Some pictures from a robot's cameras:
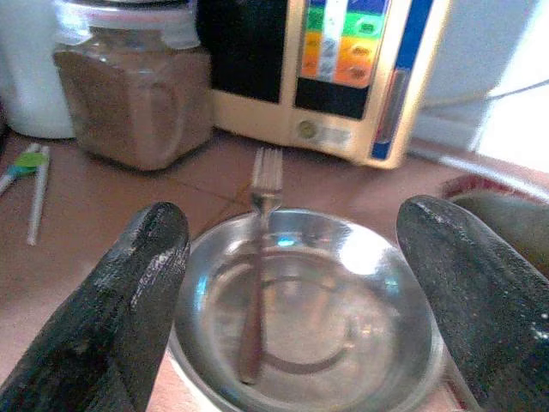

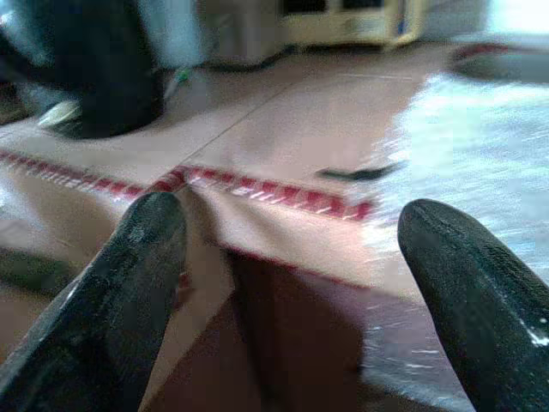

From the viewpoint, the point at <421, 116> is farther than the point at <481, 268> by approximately 8.9 inches.
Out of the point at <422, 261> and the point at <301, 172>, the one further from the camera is the point at <301, 172>.
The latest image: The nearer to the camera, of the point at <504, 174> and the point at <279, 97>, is the point at <504, 174>.
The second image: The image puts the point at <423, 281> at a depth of 3.5 inches.
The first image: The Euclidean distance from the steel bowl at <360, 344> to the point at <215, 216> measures 6.3 inches.
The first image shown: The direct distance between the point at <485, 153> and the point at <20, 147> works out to 22.1 inches.
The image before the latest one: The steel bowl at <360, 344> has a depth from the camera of 8.5 inches.
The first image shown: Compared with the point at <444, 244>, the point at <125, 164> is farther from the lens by 10.0 inches.
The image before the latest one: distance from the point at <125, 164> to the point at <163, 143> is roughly 1.8 inches
